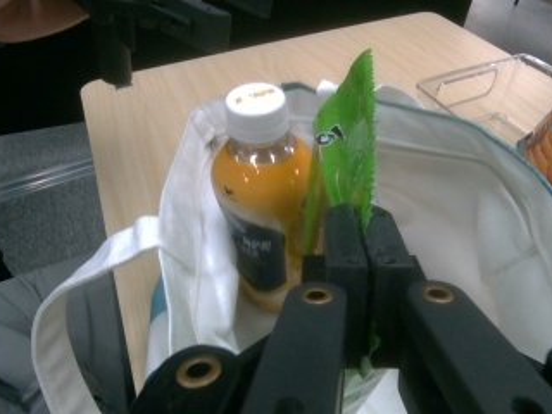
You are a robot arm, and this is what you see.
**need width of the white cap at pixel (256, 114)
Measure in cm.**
2.8 centimetres.

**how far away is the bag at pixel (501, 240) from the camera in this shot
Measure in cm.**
21.4 centimetres.

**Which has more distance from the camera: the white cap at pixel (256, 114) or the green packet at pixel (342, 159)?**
The white cap.

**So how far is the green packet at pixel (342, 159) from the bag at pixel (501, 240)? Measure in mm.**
135 millimetres.

